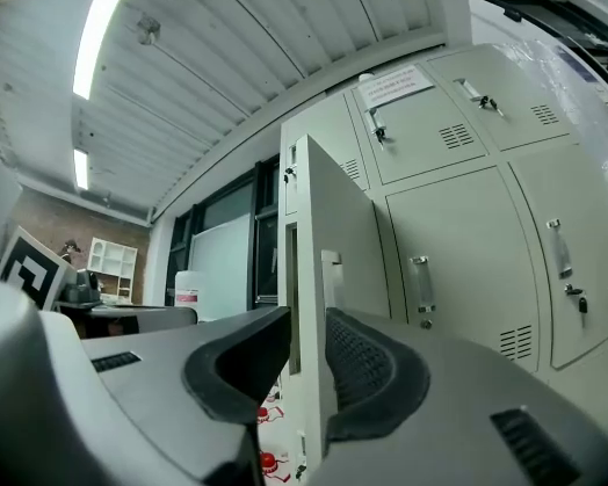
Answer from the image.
Q1. Can you tell me whether the spot at (164, 138) or the door seen at (342, 220) is closer to the camera?
A1. door seen at (342, 220)

Q2. Tell me how far into the scene the spot at (175, 247) sits, measured from the camera. Measure in metres.
A2. 3.1

Q3. Who's closer to the camera, the spot at (151, 162) or the spot at (172, 280)?
A3. spot at (151, 162)

Q4. Need to know the nearer one: the spot at (245, 88) or the spot at (440, 165).
A4. spot at (440, 165)

